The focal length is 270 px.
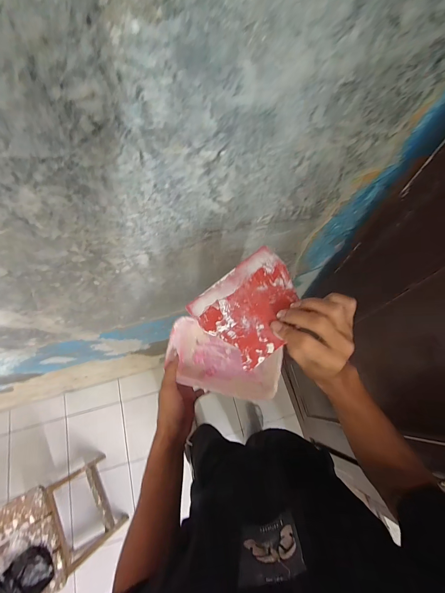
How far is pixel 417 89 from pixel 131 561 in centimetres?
72.3

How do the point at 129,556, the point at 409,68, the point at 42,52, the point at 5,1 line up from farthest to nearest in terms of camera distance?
the point at 129,556, the point at 409,68, the point at 42,52, the point at 5,1

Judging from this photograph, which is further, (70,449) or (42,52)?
(70,449)

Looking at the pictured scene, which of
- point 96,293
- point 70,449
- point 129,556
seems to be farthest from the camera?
point 70,449

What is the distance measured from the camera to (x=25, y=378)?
0.973 metres

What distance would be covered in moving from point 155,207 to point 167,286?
0.261 metres

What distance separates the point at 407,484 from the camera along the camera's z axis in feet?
1.205

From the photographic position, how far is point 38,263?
41.5 cm

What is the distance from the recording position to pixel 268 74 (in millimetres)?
260

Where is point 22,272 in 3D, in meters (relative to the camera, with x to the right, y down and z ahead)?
(-0.316, -0.038, 0.424)

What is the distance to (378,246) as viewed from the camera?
52.7 cm

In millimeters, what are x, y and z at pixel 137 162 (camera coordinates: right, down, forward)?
(-98, -153, 308)

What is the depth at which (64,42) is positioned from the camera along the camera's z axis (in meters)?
0.200

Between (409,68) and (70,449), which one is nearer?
(409,68)

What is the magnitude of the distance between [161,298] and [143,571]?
485 mm

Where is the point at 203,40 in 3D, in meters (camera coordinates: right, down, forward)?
(-0.015, -0.211, 0.221)

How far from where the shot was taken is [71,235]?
0.379 metres

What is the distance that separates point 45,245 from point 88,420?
1.408 metres

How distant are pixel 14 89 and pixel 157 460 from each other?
463mm

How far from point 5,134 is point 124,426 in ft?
4.994

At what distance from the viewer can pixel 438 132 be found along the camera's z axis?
1.292 ft

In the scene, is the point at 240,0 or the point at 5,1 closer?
the point at 5,1

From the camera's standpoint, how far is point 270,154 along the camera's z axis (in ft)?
1.154
